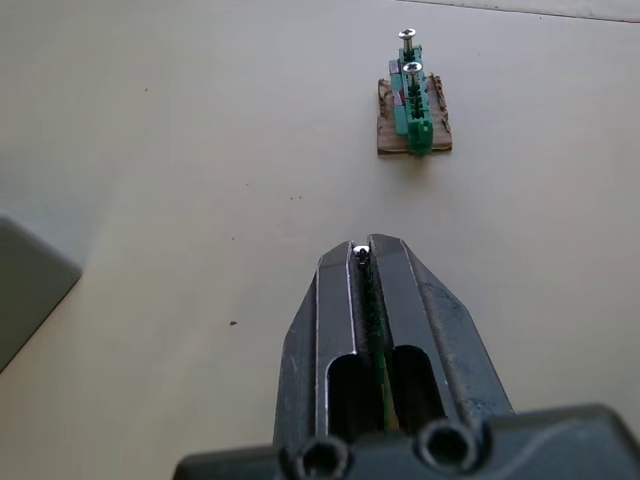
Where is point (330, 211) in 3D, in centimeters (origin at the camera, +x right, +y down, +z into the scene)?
(0.3, -0.8, 12.1)

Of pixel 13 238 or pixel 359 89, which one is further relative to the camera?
pixel 359 89

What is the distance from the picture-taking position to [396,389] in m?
0.07

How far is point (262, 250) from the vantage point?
0.12m

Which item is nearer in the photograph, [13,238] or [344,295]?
[344,295]

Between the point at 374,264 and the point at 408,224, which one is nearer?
the point at 374,264

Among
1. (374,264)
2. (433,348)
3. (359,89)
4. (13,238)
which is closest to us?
(433,348)

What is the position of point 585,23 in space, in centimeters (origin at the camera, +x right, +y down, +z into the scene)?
(11.0, -8.9, 16.0)

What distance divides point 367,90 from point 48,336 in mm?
136

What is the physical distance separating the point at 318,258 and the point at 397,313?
46 mm

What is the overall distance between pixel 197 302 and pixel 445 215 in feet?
0.26

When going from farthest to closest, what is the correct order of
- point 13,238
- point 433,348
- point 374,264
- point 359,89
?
point 359,89 > point 13,238 > point 374,264 > point 433,348

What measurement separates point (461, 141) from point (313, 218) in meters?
0.06

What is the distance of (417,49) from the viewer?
138 mm

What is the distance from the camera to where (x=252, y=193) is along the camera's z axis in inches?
5.18

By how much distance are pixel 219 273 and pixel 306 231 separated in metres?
0.03

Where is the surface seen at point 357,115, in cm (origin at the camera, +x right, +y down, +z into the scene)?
(1.3, -4.5, 14.3)

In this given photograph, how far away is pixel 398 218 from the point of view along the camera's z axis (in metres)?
0.12

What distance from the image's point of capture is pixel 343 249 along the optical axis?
105mm

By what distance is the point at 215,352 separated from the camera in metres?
0.10

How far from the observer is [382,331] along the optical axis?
0.07 meters

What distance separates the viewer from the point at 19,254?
112mm

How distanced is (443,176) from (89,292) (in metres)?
0.12
